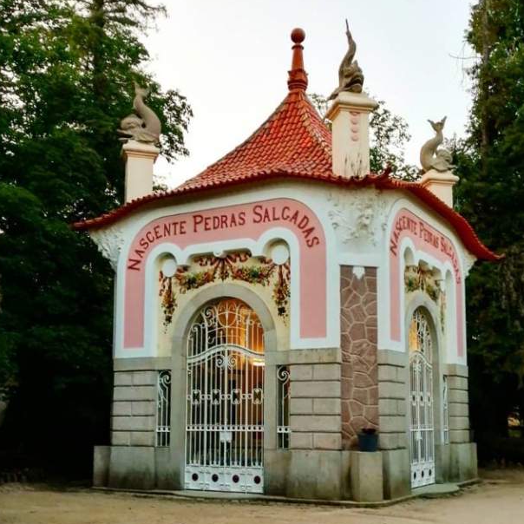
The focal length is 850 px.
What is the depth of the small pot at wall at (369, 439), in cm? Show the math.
Opposite edges: (368, 427), (368, 452)
True size ≈ 34.8 cm
Size in the image = 452 − 427 = 25 px
Distance from the camera = focal length × true size / size in the image = 850 × 34.8 / 25 = 1183.2 cm
